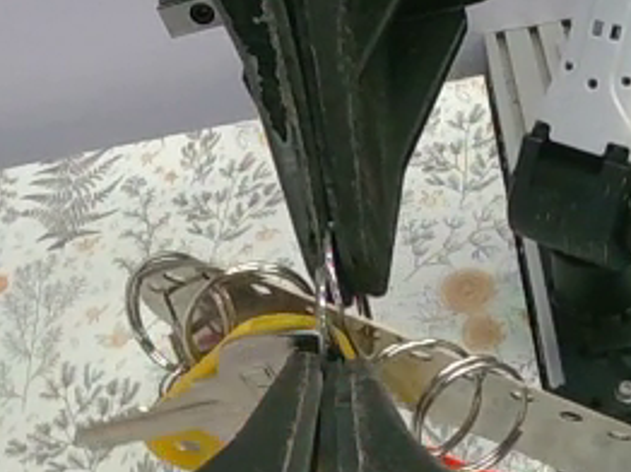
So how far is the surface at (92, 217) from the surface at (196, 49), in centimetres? It comes to 18.4 cm.
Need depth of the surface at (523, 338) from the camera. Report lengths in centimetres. Its depth is about 63.5 cm.
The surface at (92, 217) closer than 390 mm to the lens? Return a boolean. False
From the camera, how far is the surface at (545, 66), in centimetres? Its depth is about 82.0 cm.
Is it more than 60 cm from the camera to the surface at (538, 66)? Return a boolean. True
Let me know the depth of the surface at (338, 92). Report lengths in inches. It's roughly 6.2 in from the lens.
